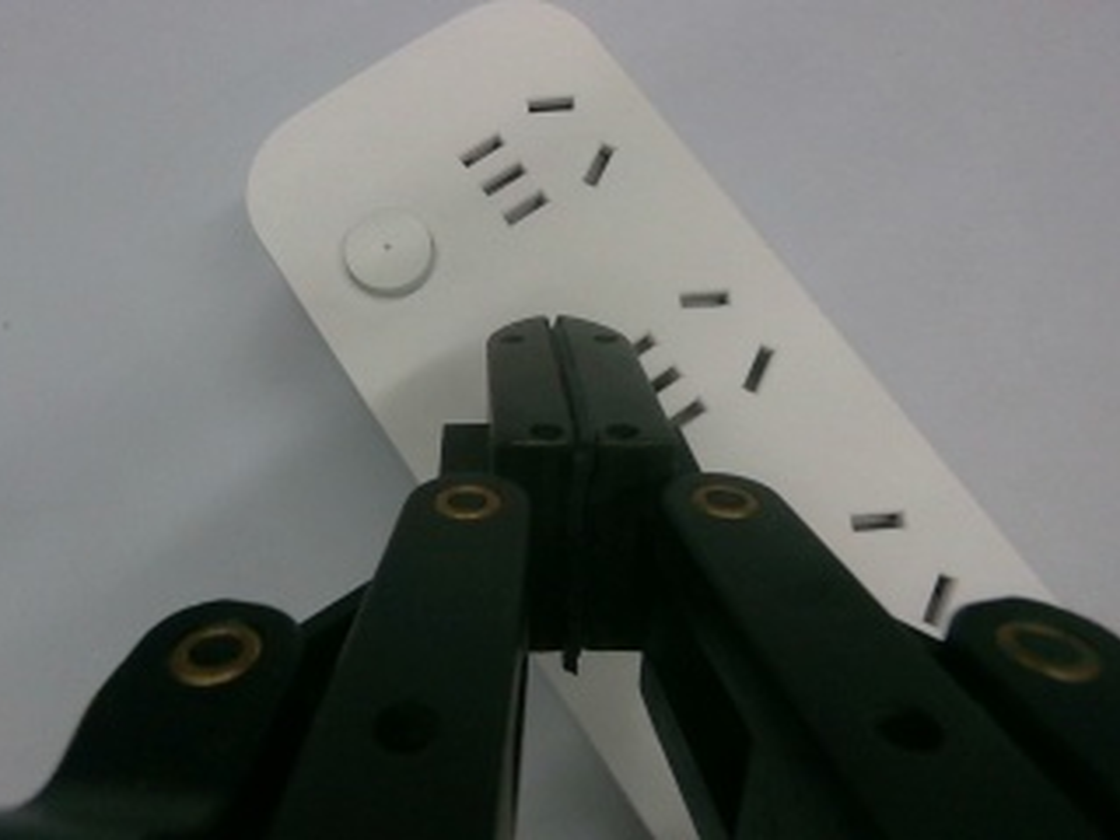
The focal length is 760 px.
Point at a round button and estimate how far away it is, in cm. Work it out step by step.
Position in the image: (386, 243)
Edge pixels: (344, 253), (432, 253)
Size in the image = 432 - 344 = 88 px
Physical size ≈ 1.4 cm
Depth = focal length * physical size / size in the image = 760 * 1.4 / 88 = 12.1 cm
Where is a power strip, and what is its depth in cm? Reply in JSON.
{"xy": [484, 194], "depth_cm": 12.4}
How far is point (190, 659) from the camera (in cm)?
6.1
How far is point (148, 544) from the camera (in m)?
0.145
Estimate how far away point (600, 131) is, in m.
0.126
